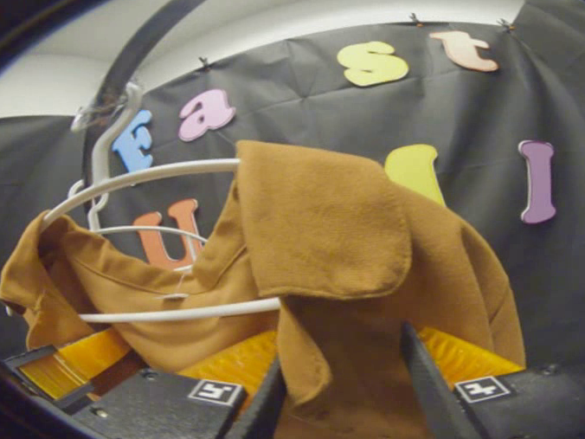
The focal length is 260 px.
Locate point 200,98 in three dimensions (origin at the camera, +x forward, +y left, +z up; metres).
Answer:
(0.734, 0.333, 0.465)

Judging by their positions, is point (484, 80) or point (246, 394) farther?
point (484, 80)

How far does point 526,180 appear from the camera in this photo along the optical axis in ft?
1.518

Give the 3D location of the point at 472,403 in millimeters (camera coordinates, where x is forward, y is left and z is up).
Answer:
(44, -51, -62)

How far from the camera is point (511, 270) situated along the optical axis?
0.518 meters

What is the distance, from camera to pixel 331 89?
0.639m

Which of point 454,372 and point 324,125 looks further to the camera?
point 324,125

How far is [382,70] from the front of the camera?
22.77 inches

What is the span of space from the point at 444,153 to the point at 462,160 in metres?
0.053

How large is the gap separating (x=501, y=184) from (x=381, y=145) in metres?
0.338

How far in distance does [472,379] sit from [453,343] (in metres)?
0.041

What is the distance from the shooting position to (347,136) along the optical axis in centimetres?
64.1

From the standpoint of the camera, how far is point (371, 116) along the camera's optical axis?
610 millimetres

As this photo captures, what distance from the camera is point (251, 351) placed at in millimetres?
112

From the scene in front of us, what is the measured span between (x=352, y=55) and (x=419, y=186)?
487 millimetres

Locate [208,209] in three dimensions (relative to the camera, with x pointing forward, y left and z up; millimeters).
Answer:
(762, 255, 38)

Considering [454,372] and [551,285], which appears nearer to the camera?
[454,372]

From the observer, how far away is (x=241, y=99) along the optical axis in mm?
729

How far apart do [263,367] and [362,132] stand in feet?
2.138

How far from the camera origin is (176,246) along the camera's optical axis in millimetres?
762

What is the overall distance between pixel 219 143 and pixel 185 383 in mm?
778
